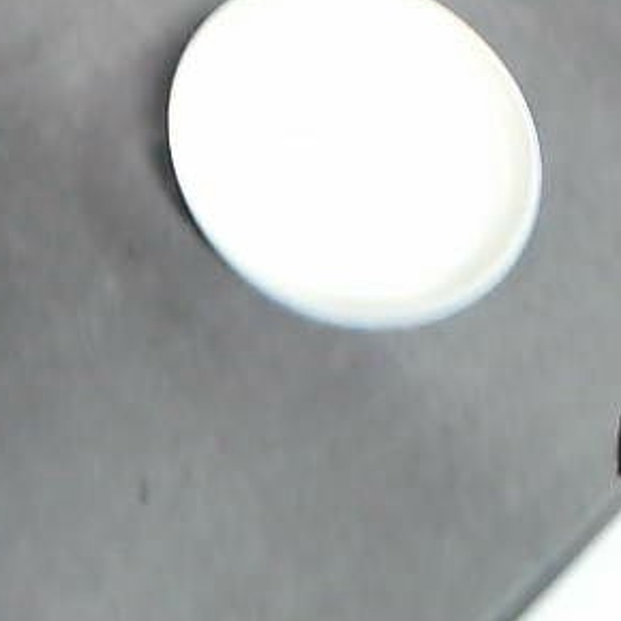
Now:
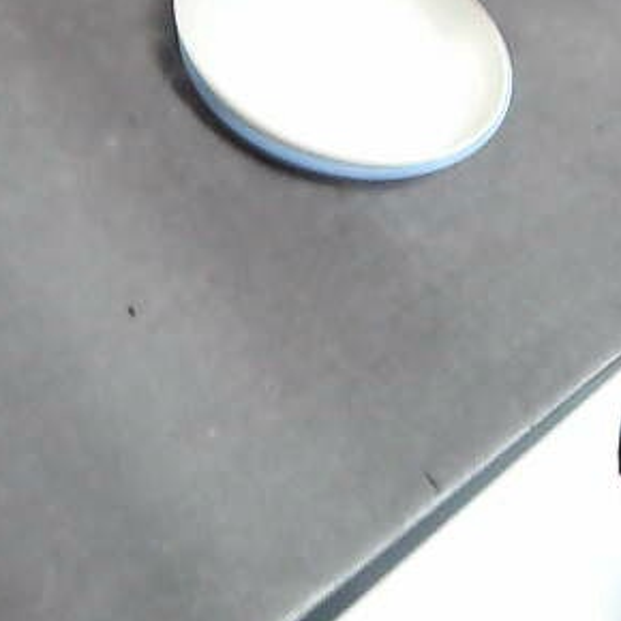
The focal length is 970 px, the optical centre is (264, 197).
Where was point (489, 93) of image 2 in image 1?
[514, 190]
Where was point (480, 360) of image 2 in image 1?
[495, 513]
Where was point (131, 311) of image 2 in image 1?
[143, 495]
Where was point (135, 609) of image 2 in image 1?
out of view
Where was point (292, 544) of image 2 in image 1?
out of view
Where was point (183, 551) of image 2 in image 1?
out of view
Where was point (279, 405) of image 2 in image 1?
[295, 589]
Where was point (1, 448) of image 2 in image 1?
out of view
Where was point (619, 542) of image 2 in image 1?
out of view
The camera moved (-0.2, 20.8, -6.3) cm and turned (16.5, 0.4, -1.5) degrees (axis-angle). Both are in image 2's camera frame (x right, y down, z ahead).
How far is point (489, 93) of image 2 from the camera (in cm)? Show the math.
In image 1: (514, 190)
Lens distortion: small
Corrected for the turn = (514, 190) rotated by (-16.5, -0.4, 1.5) degrees = (513, 483)
Shift in y = 483 - 93 = 390 px
Pixels from centre = 483 - 197 = 286 px
Depth = (focal length × move down - pixels from centre × move ahead) / shift = (970 × 20.8 - 286 × (-6.3)) / 390 = (20176 - (-1801.8)) / 390 = 21977.8 / 390 = 56.4 cm
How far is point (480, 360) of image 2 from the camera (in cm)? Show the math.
In image 1: (495, 513)
Lens distortion: small
Corrected for the turn = (495, 513) rotated by (-16.5, -0.4, 1.5) degrees = (509, 871)
Shift in y = 871 - 360 = 511 px
Pixels from centre = 871 - 197 = 674 px
Depth = (focal length × move down - pixels from centre × move ahead) / shift = (970 × 20.8 - 674 × (-6.3)) / 511 = (20176 - (-4246.2)) / 511 = 24422.2 / 511 = 47.8 cm
